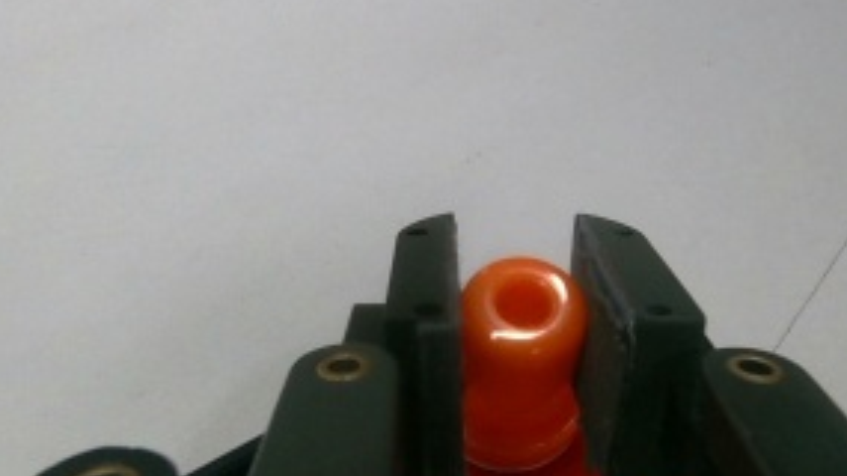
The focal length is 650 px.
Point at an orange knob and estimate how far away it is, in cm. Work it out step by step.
Pixel: (524, 307)
Endpoints: (526, 260), (526, 468)
Span in the image = 468 - 260 = 208 px
Real span ≈ 3.2 cm
Distance from the camera = focal length * real span / span in the image = 650 * 3.2 / 208 = 10.0 cm
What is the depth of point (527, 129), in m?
0.17
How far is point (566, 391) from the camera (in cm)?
9.9
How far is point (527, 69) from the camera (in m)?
0.19
